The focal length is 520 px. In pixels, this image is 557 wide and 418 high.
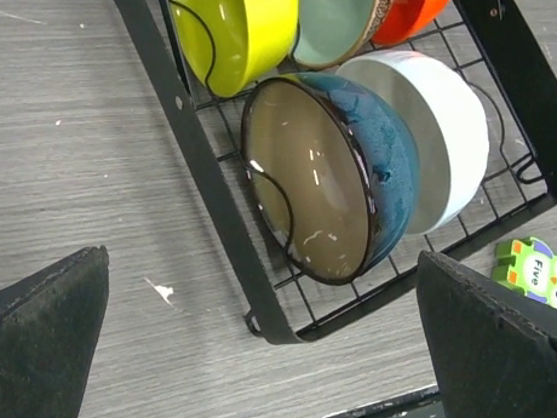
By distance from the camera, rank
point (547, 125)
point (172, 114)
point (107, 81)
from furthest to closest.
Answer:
point (547, 125)
point (107, 81)
point (172, 114)

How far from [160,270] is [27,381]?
0.768 ft

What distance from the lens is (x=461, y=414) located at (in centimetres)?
11.7

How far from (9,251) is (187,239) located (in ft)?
0.347

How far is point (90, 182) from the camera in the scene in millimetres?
329

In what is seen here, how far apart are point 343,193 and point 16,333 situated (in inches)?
7.76

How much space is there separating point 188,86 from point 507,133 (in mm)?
302

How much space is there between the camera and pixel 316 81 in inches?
10.40

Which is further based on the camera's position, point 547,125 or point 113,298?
point 547,125

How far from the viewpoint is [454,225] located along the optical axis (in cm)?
41.9

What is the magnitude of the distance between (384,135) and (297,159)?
74mm

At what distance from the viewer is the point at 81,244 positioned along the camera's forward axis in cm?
31.9

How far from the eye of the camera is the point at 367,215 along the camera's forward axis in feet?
0.822

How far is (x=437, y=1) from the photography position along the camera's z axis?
0.358 meters

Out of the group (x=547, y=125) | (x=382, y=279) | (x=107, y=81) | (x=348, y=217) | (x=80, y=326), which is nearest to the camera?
(x=80, y=326)

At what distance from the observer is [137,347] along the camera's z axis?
317 mm

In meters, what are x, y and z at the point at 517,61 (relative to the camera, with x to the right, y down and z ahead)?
(0.192, -0.118, 0.418)

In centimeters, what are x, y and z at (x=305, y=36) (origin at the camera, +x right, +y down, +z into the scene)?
(2.0, -12.5, 37.9)

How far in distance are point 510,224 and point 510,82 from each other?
0.125 m

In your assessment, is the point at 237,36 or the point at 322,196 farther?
the point at 237,36

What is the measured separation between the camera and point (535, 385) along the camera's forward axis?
0.279 ft

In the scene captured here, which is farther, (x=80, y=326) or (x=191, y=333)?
(x=191, y=333)

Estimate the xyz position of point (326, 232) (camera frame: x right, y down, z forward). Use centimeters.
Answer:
(2.7, 1.3, 30.1)
